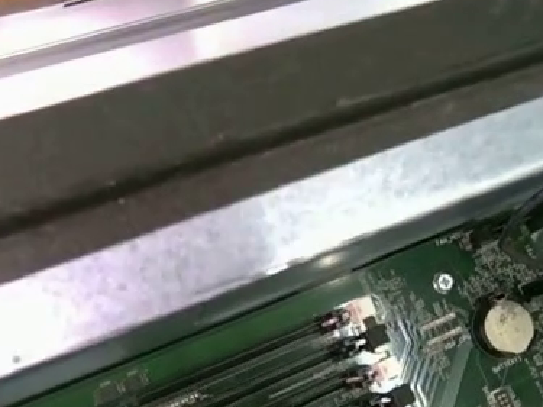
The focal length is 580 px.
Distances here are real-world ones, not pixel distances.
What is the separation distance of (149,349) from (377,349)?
7.6cm

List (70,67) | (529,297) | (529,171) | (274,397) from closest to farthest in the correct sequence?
(529,171) < (274,397) < (529,297) < (70,67)

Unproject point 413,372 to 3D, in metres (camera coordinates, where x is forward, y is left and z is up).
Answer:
(0.197, -0.050, -0.060)

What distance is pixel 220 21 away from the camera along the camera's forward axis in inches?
9.95

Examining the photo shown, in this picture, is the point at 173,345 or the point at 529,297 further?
the point at 529,297

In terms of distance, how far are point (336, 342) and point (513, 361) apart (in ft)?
0.23

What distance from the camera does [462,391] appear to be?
0.20 meters

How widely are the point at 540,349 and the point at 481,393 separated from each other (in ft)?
0.10

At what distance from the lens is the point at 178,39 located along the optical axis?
24.6 cm

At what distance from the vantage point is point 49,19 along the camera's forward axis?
237 mm

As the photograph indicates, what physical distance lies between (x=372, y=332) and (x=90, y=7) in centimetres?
17.1

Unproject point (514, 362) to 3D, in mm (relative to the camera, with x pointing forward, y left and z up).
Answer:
(205, -89, -58)

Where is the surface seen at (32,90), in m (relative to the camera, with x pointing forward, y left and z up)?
(0.227, 0.092, 0.043)

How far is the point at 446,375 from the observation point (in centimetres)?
19.9

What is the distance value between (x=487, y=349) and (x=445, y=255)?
3.7cm

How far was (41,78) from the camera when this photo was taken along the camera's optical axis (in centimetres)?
22.9

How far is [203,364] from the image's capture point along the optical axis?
18.3cm

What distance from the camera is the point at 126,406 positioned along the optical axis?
17.5cm

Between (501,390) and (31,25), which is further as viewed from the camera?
(31,25)

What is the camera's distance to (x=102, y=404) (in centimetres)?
17.4

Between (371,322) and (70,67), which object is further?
(70,67)

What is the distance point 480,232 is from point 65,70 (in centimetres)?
17.3

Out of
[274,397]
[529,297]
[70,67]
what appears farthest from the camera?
[70,67]
